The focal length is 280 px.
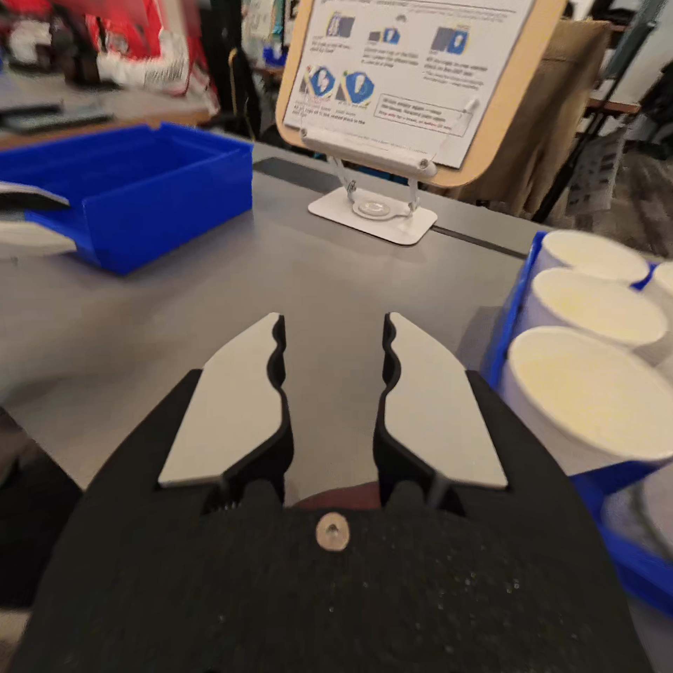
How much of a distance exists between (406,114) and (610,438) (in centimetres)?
42.7

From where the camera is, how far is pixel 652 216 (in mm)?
2585

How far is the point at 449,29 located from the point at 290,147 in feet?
9.375

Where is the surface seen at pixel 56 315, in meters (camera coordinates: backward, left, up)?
(-0.319, 0.316, 0.023)

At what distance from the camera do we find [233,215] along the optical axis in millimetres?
498

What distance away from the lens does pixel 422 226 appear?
0.530 metres

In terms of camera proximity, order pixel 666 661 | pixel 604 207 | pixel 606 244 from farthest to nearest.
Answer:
1. pixel 604 207
2. pixel 606 244
3. pixel 666 661

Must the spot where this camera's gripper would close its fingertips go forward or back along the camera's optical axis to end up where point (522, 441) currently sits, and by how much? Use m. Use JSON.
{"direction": "back", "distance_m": 0.074}

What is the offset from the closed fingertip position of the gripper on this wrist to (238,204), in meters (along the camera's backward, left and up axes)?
(-0.353, 0.172, 0.223)

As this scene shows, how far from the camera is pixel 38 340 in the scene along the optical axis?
29.4 cm

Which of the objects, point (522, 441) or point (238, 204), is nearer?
point (522, 441)

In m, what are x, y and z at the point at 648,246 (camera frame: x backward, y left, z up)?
(-2.177, -2.410, 0.696)

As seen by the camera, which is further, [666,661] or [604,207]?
[604,207]

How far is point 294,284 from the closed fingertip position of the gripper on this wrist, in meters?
0.262

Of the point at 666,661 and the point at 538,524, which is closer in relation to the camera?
the point at 538,524

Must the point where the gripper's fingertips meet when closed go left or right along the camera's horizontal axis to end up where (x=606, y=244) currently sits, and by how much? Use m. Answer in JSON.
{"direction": "right", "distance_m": 0.280}

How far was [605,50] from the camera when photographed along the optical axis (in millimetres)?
1117

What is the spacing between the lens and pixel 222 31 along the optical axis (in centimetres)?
117.8

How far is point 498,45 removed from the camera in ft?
1.094

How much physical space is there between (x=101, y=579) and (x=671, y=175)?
5.922 meters

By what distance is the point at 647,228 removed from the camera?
2394 mm

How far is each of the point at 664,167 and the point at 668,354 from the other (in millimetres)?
5899

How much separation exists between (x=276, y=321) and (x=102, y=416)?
0.234 metres

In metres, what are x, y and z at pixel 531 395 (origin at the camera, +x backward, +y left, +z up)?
(-0.157, -0.109, -0.033)

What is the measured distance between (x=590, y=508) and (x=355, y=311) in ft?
0.922

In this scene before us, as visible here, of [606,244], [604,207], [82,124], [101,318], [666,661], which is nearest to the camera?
[666,661]

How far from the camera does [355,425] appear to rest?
25.7cm
